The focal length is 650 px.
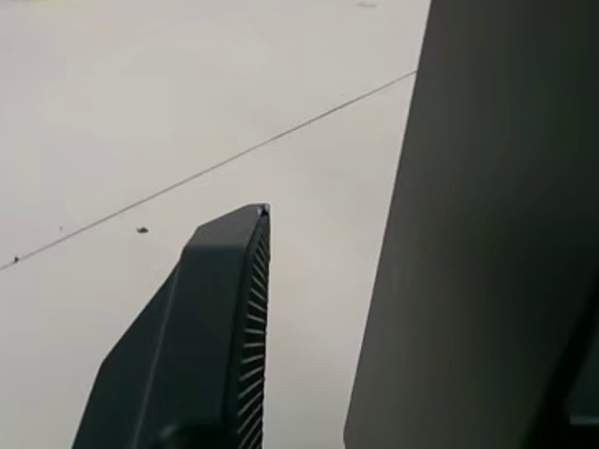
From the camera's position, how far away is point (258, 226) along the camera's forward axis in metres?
0.085

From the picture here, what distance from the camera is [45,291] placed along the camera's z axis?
20.5 cm

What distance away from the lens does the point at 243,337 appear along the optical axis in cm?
6.6

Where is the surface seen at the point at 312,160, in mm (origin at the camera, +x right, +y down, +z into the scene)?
(5, -25, 256)

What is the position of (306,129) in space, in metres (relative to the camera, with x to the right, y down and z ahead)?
(0.003, -0.040, 0.273)

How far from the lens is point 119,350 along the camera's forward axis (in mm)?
69

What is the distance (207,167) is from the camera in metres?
0.252

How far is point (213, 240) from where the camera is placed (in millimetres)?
80

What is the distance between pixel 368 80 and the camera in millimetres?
303

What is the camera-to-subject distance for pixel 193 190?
24.2cm

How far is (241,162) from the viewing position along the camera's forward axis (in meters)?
0.254
